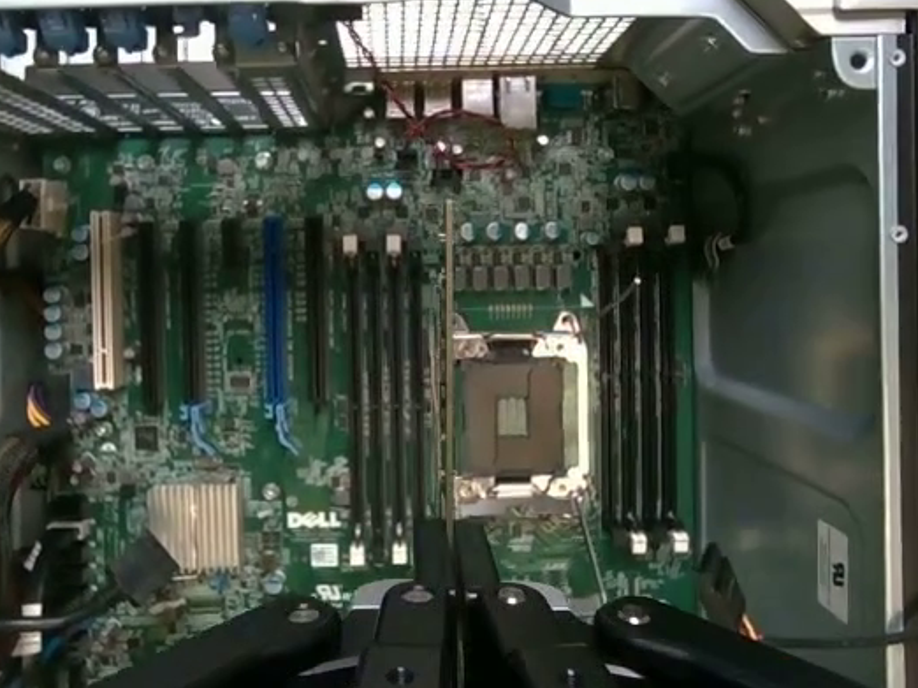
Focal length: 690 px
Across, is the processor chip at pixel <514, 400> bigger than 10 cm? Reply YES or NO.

NO.

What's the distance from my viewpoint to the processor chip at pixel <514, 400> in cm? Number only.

34.8

